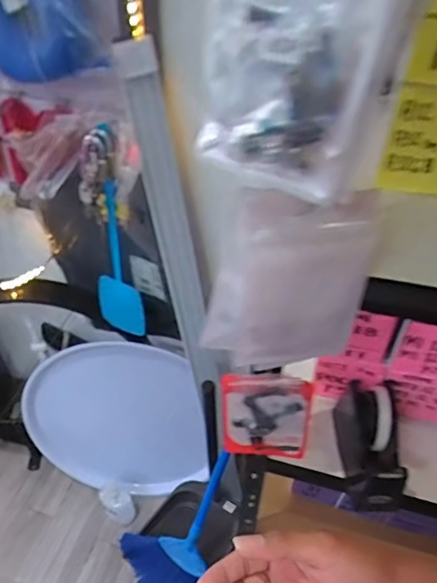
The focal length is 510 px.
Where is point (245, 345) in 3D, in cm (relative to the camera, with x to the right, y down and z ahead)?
(2.4, 5.1, 46.9)

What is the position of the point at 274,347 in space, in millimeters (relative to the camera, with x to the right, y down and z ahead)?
(50, 53, 467)

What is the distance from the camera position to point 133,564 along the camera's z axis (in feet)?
4.242

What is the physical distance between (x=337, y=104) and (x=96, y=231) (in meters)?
0.763

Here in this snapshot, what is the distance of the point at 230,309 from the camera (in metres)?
0.449

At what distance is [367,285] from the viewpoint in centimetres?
45.9

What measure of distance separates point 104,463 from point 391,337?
1.022m

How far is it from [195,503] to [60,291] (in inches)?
28.66

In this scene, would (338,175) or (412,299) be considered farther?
(412,299)

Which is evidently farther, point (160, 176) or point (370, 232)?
point (160, 176)

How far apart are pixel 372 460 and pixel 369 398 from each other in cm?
8.2

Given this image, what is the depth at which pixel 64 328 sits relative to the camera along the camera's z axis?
1416 millimetres

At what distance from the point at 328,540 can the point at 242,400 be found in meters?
0.249

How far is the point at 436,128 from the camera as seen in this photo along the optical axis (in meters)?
0.481

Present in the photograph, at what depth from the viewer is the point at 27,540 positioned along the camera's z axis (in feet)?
4.382

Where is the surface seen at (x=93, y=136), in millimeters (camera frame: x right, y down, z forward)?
(-203, -239, 871)

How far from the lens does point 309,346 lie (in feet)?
1.564

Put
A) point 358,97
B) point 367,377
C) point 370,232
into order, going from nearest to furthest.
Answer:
point 358,97 → point 370,232 → point 367,377

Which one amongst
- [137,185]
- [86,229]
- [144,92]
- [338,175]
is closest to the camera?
[338,175]

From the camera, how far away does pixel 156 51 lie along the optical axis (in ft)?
2.635

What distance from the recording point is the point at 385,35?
29.4 centimetres

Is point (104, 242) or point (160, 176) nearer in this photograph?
point (160, 176)

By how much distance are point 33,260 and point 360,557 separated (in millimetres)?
1047
